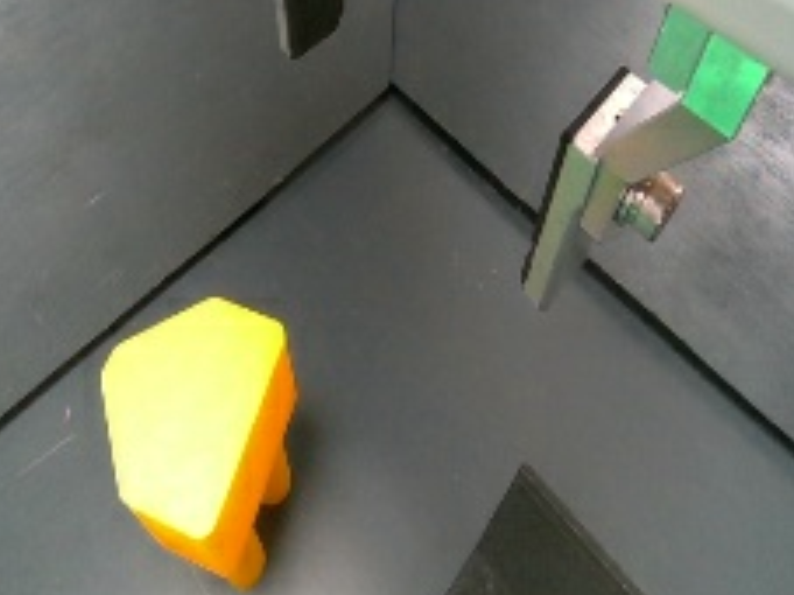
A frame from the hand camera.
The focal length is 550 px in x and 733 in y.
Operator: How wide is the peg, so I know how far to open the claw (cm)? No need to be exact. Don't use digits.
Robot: Seven centimetres
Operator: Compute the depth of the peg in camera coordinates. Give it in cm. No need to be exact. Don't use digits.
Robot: Nineteen centimetres
